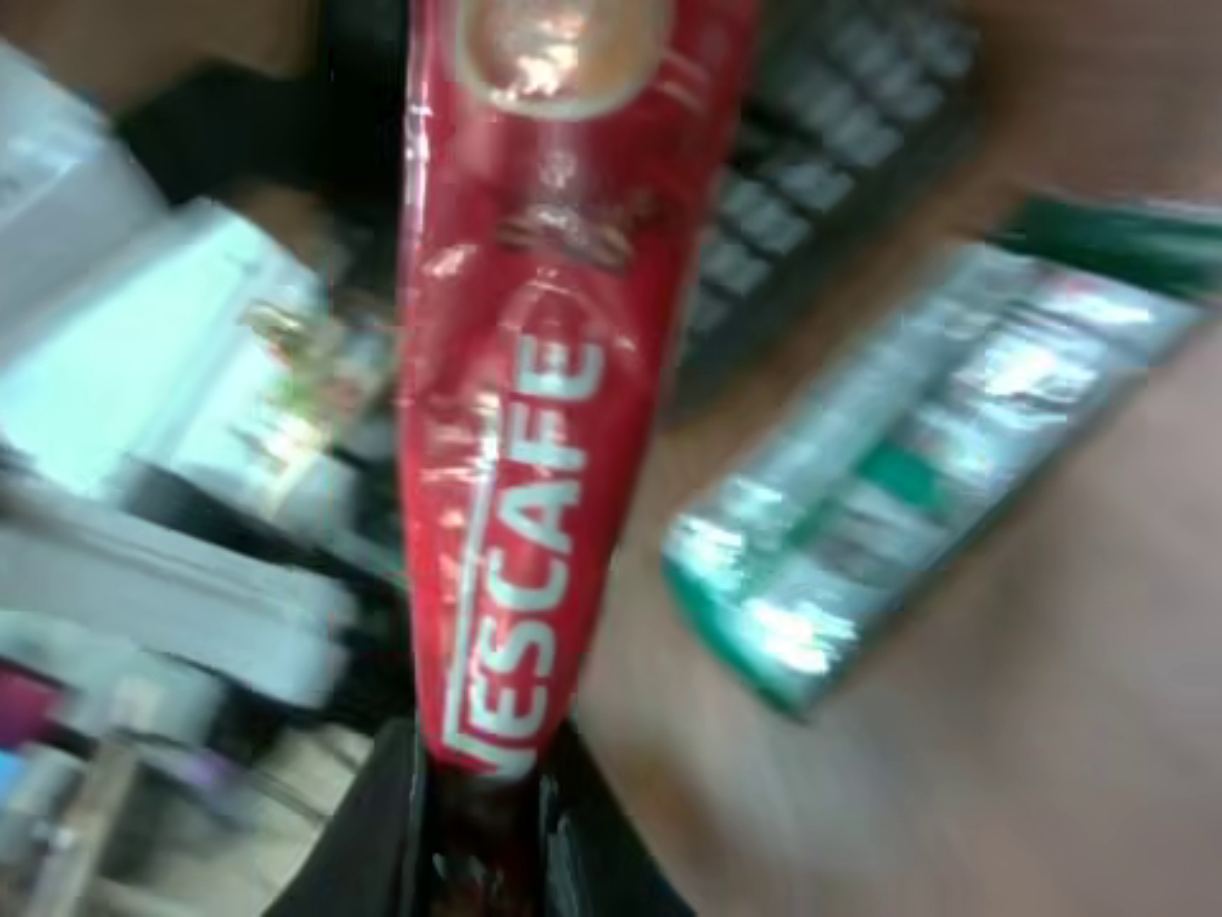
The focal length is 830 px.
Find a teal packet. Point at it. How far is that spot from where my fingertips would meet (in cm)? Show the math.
Where the fingertips would meet: at (486, 760), depth ≈ 9.5 cm
Teal packet: at (1052, 306), depth ≈ 37.4 cm
Ahead = object depth - fingertip depth = 37.4 - 9.5 = 27.9 cm
Right of the fingertips ≈ 25.8 cm
Down from the fingertips ≈ -10.3 cm
Straight-line distance = √(ahead² + right² + down²) = √(27.9² + 25.8² + (-10.3)²) = 39.4 cm
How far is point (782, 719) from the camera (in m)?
0.398
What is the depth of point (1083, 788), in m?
0.280
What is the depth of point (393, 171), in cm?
35.8
